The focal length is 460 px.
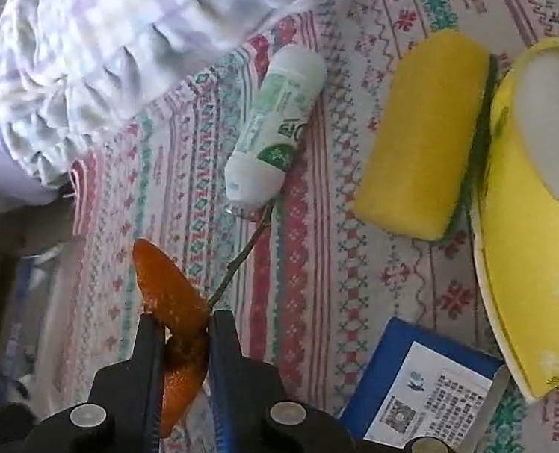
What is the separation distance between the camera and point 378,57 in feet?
0.881

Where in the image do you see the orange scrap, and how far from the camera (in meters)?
(170,297), 0.110 meters

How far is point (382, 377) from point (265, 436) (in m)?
0.118

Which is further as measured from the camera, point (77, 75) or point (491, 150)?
point (77, 75)

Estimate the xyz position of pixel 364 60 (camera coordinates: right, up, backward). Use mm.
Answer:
(57, 104, -276)

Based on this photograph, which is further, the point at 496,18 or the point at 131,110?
the point at 131,110

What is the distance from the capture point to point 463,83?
173 mm

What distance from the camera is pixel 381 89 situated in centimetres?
25.8

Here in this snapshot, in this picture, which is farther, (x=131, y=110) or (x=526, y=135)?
(x=131, y=110)

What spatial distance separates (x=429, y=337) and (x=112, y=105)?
373 mm

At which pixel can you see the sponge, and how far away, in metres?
(424, 140), 0.173 metres

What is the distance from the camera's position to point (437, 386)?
16.5cm

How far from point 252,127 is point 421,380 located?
17.6 centimetres

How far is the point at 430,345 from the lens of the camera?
0.175 metres

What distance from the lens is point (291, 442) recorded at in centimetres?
7.3

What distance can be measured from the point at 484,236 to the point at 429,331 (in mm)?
44

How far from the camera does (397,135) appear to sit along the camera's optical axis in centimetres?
19.4

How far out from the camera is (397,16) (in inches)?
10.60

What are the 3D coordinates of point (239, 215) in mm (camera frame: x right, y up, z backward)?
(-25, 7, -283)
